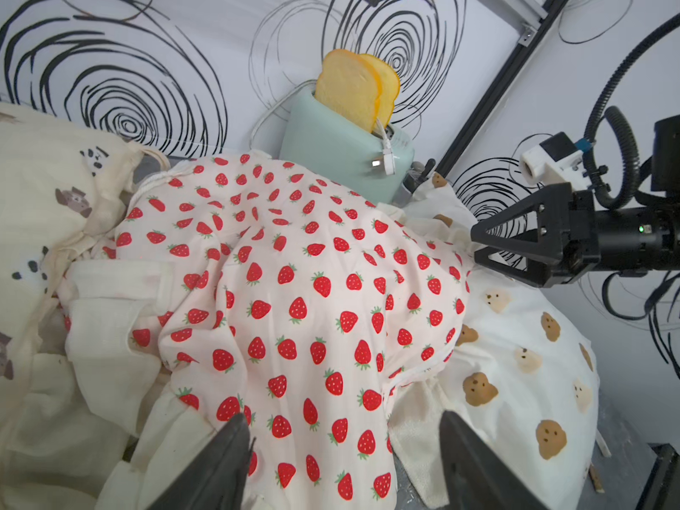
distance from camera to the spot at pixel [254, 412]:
20.0cm
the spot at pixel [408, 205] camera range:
50.7cm
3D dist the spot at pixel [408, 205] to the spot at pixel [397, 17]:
31.4cm
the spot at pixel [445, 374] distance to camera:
34.6cm
